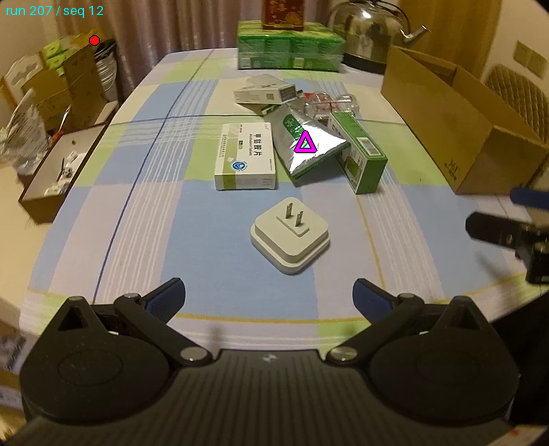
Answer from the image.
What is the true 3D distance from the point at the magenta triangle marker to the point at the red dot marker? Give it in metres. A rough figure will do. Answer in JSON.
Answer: {"value_m": 1.56}
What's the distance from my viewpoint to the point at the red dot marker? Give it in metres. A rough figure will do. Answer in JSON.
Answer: {"value_m": 0.94}
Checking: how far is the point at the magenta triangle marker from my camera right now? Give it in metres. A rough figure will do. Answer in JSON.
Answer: {"value_m": 0.31}
